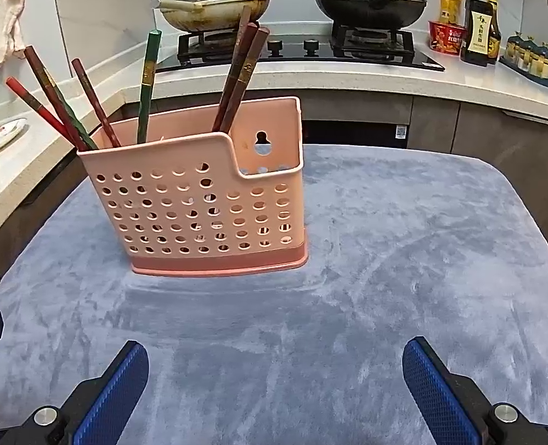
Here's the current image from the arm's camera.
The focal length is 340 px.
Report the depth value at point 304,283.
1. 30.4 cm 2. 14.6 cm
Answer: 1
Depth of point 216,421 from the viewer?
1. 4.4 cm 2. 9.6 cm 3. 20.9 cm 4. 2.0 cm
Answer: 3
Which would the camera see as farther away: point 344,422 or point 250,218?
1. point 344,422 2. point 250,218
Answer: 2
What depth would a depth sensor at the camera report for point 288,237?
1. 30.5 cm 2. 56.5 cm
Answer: 1
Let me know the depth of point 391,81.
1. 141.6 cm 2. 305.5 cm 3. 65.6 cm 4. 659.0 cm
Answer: 3
